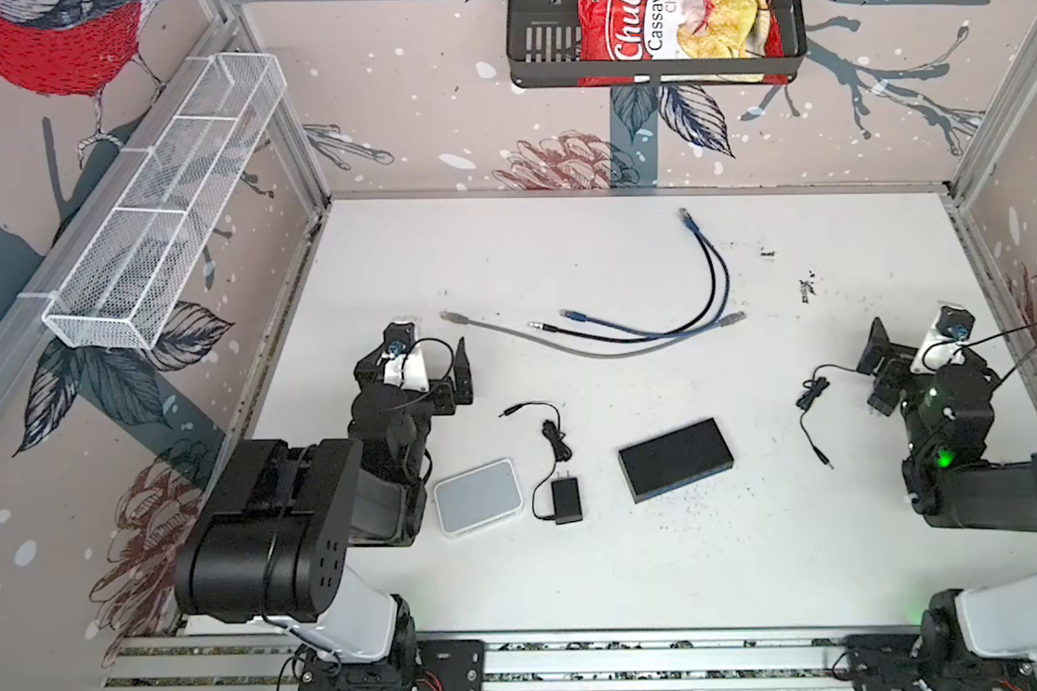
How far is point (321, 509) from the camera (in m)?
0.473
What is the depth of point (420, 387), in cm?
81.6
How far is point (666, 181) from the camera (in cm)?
128.3
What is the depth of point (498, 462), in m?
0.890
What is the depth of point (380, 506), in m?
0.636
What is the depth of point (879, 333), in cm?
85.2
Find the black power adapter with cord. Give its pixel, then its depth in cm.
(565, 489), 86.6 cm
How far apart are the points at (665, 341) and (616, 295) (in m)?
0.116
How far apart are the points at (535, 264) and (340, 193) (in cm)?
42.9
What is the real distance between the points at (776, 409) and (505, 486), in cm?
39.0
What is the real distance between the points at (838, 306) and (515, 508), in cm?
59.7
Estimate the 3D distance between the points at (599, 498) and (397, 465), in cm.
29.0
